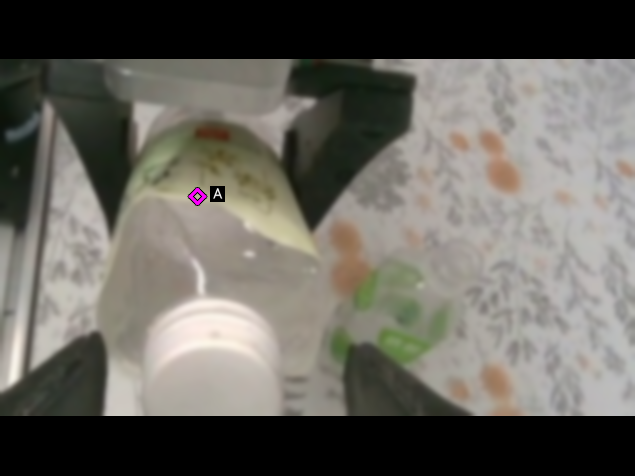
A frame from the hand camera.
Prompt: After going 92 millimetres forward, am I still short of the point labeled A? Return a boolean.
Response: False

